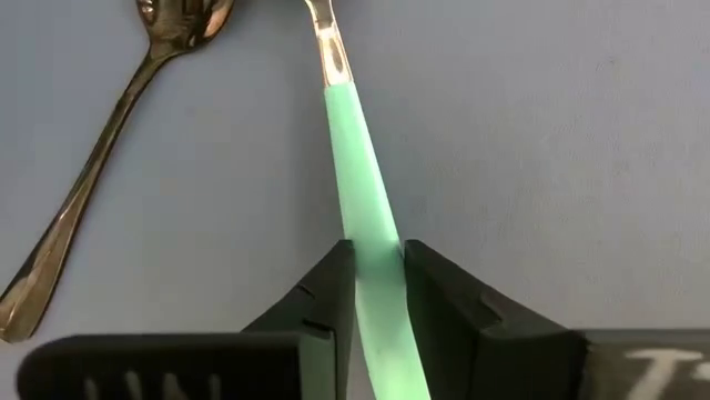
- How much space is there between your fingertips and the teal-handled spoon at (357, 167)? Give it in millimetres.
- My estimate: 30 mm.
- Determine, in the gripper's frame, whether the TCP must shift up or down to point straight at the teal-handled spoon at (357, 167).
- Move the gripper up.
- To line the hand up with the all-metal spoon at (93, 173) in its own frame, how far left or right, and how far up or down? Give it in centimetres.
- It's 10.2 cm left and 2.0 cm up in the gripper's frame.
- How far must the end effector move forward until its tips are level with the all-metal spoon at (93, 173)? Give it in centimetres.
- Approx. 2.5 cm.
